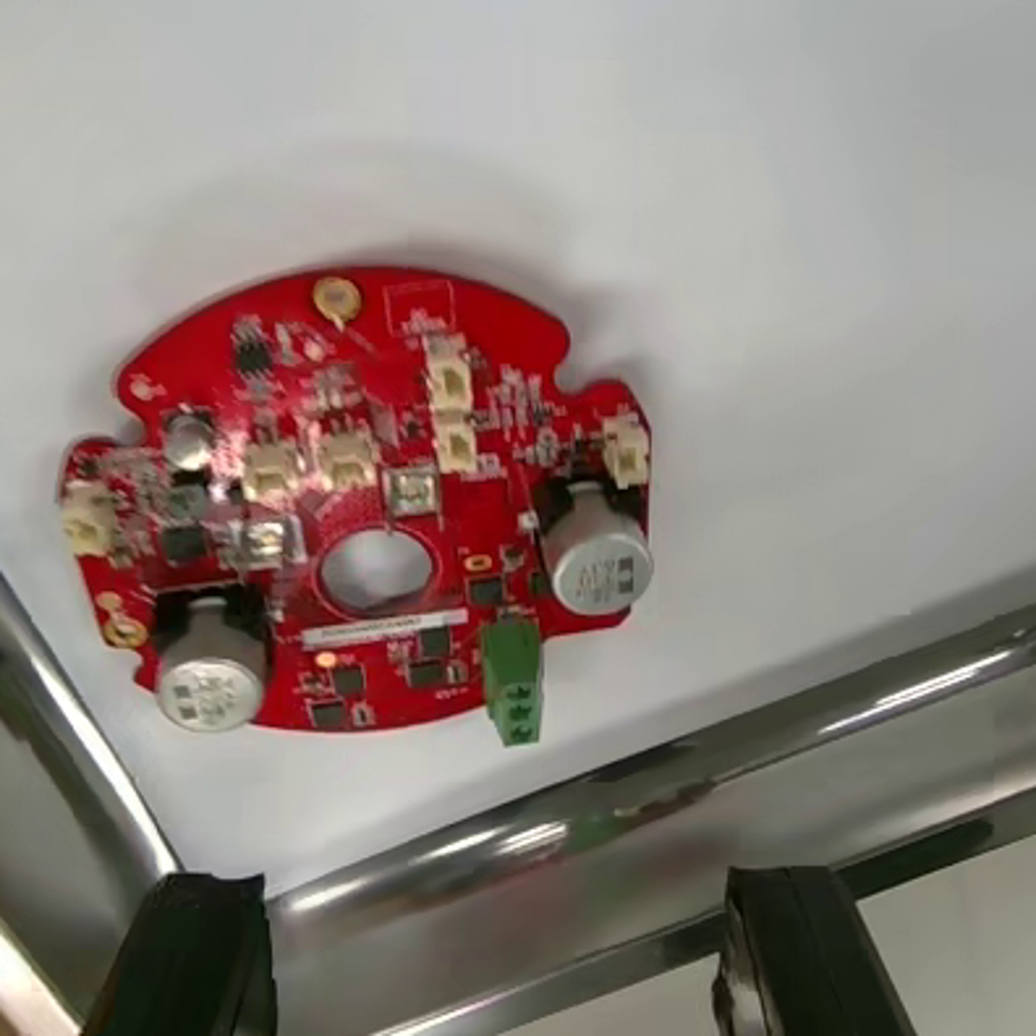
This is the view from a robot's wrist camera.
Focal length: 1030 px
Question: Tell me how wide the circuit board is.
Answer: approximately 88 mm

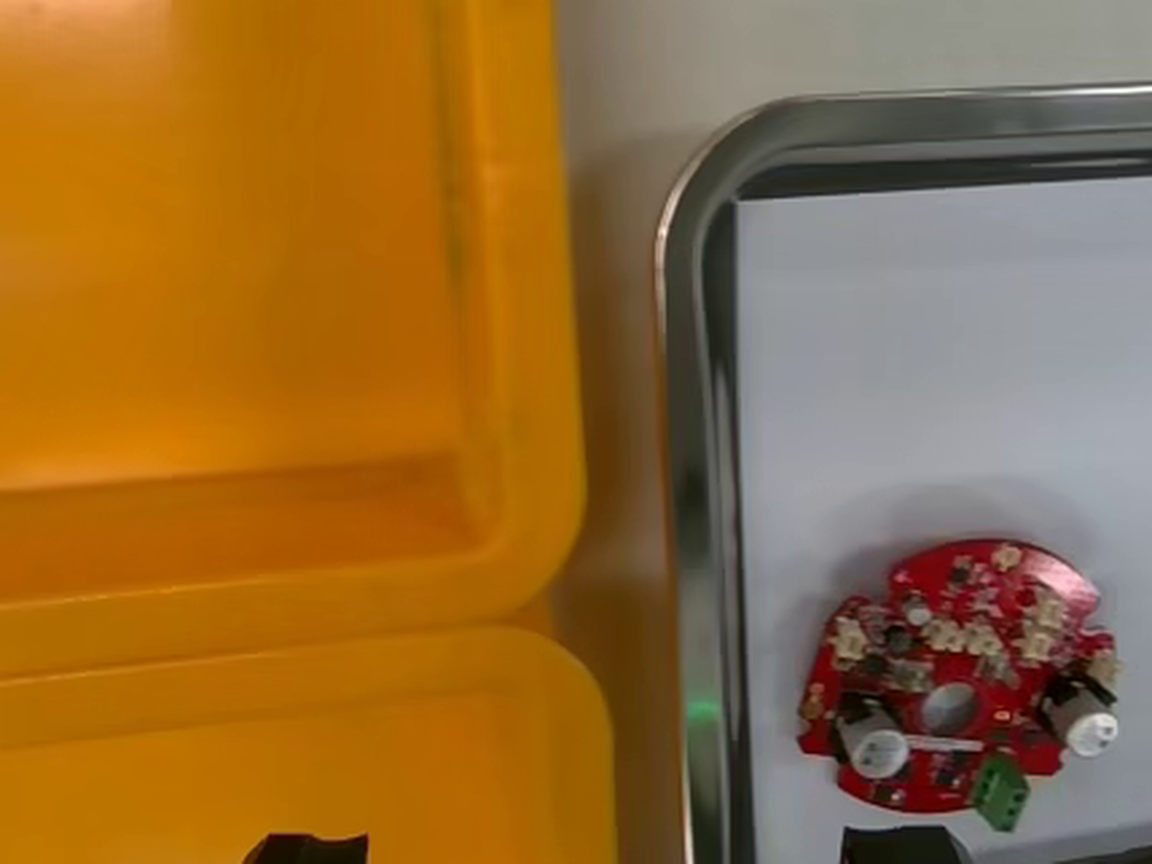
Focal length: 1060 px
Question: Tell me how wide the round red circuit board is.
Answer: approximately 87 mm

